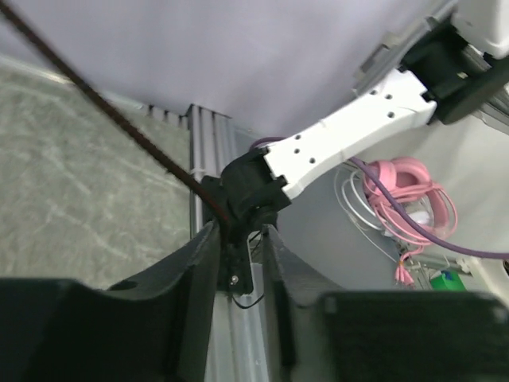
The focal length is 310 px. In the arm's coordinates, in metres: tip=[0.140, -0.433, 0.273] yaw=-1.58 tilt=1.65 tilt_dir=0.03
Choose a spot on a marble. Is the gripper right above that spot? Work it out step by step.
Marble: at (92, 212)
Where the gripper would land: (120, 366)
Offset right in the picture ≈ -0.086 m
Offset up in the picture ≈ 0.162 m
Picture right, in the arm's axes = (cos(yaw), sin(yaw)) = (cos(-1.58), sin(-1.58)) = (-0.009, -1.000)
Picture up, in the arm's axes = (-sin(yaw), cos(yaw)) = (1.000, -0.009)
Move = offset right × picture right + offset up × picture up = -0.086 × (-0.009, -1.000) + 0.162 × (1.000, -0.009) = (0.163, 0.085) m
Target = tip + move = (0.140, -0.433) + (0.163, 0.085) = (0.303, -0.348) m
Length of the move = √(0.163² + 0.085²) = 0.184 m
Lined up (within 0.02 m)? 0.184 ≥ 0.02, so no
